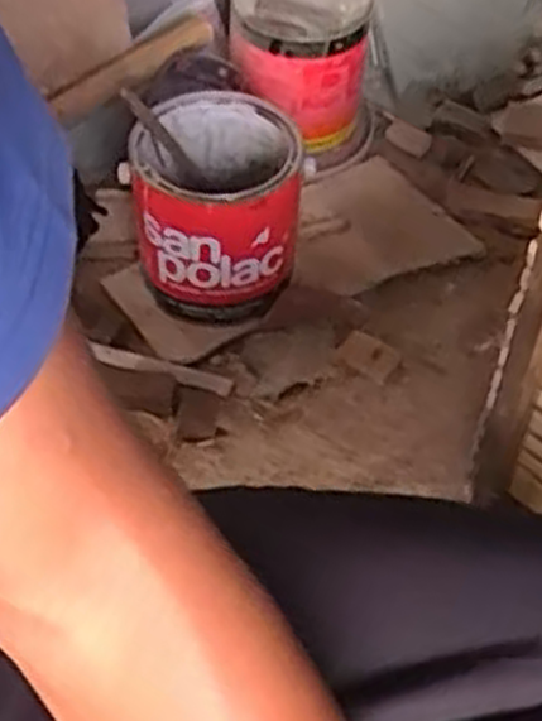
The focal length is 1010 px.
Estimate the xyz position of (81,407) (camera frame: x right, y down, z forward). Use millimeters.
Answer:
(-51, 12, 273)

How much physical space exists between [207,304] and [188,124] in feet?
0.582

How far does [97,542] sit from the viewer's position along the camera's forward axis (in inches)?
11.14

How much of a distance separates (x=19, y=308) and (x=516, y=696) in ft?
0.771

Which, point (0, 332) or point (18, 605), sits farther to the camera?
point (18, 605)

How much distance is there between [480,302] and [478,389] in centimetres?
11.5

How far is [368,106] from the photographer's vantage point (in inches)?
45.60

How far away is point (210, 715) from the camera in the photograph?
0.300m

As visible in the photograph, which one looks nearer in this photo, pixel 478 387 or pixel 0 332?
pixel 0 332

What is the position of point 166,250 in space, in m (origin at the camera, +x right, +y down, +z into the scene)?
(-0.093, -0.097, 0.889)

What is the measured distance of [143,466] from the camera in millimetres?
293

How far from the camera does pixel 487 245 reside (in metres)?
1.042

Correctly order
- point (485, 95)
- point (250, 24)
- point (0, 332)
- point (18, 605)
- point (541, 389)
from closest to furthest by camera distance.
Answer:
1. point (0, 332)
2. point (18, 605)
3. point (541, 389)
4. point (250, 24)
5. point (485, 95)

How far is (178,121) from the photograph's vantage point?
95.1 centimetres

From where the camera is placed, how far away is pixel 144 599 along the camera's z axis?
291mm

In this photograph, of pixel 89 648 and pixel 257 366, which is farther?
pixel 257 366

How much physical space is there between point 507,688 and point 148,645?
0.150 m

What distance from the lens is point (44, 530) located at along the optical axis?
27.6 cm

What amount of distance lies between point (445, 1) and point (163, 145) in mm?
450

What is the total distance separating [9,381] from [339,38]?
2.775 feet

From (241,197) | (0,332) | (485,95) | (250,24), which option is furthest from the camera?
(485,95)

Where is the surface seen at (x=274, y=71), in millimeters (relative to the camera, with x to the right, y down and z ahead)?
(4, -301, 1039)

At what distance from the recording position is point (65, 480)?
0.272 metres
